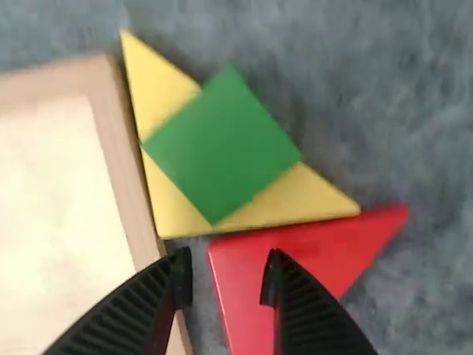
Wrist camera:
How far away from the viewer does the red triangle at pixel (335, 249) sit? About 5.1 in.
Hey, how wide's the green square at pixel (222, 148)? 1.4 in wide.
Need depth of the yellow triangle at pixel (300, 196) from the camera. I'd estimate 5.0 in.
